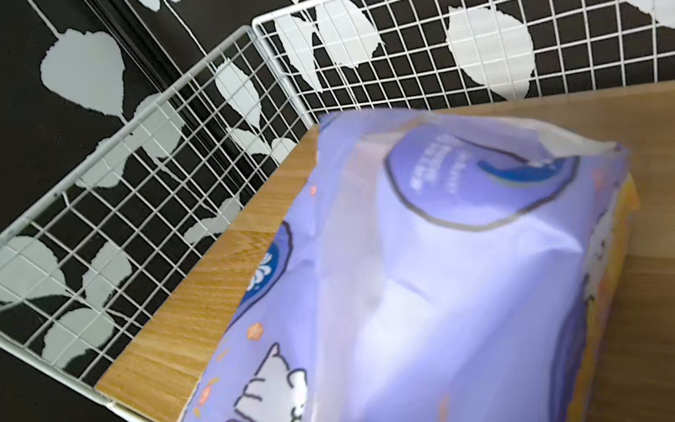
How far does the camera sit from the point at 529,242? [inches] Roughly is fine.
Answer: The camera is 3 inches from the point at 529,242.
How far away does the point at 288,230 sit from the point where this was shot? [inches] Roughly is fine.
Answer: About 5 inches.
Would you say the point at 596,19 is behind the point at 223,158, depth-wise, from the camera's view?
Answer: nope
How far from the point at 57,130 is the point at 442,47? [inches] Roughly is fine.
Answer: 20 inches
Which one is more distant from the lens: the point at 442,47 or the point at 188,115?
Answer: The point at 188,115 sits farther back.
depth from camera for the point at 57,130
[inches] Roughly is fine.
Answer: 26 inches.
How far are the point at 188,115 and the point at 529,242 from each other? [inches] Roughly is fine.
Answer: 29 inches
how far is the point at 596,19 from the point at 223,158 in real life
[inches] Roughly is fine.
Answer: Looks like 24 inches.
